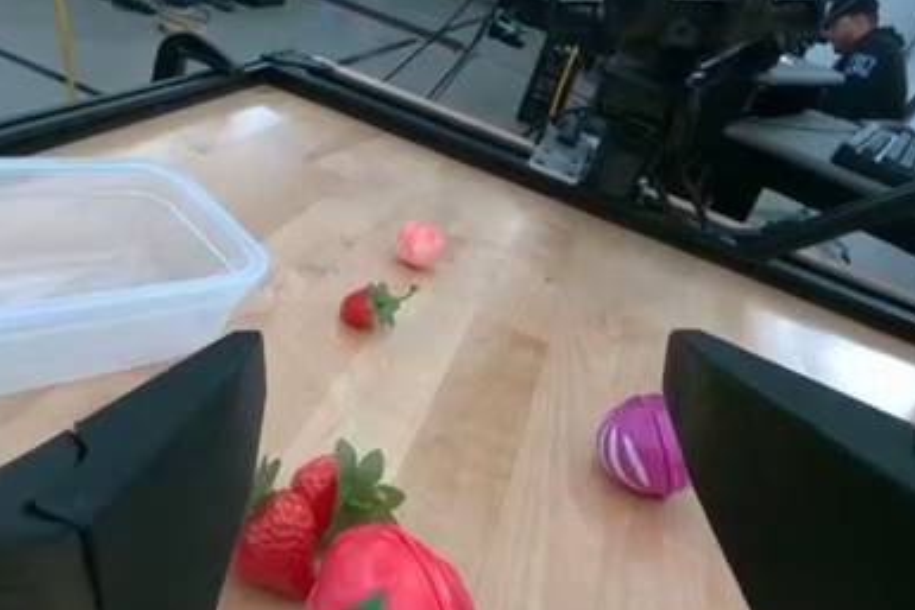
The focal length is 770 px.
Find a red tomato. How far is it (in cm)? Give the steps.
Pixel: (388, 601)
Opposite edges: (312, 591), (467, 591)
Apparent span = 467 - 312 = 155 px
Physical span ≈ 4.6 cm
Distance from the camera = focal length · physical span / apparent span = 770 · 4.6 / 155 = 22.9 cm
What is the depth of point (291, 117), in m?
0.699
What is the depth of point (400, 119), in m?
0.752
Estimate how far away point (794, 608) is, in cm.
7.9
